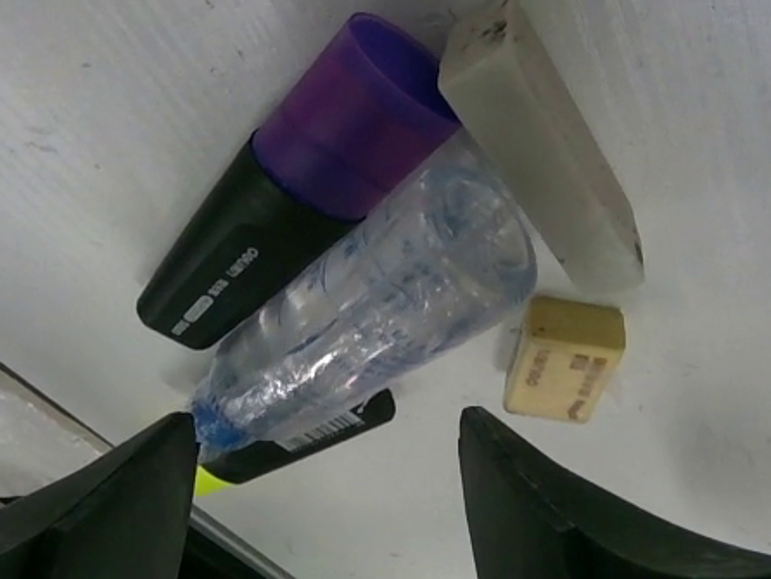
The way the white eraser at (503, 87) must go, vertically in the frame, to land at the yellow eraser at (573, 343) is down.
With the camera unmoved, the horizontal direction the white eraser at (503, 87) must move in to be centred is left.
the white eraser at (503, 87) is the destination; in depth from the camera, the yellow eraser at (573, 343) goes closer
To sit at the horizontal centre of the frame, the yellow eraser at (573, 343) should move left.
